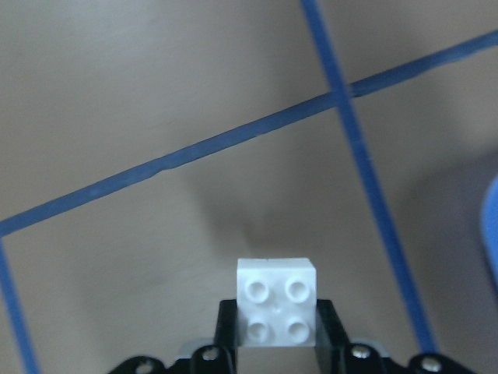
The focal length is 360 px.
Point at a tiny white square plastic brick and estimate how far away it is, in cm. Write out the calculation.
Position in the image: (275, 287)
Endpoints: (277, 259), (277, 346)
Apparent size = 346 - 259 = 87 px
Physical size ≈ 3.5 cm
Depth = focal length × physical size / apparent size = 360 × 3.5 / 87 = 14.5 cm
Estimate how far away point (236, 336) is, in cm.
13.4
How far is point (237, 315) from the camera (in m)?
0.145
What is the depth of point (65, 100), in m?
0.242
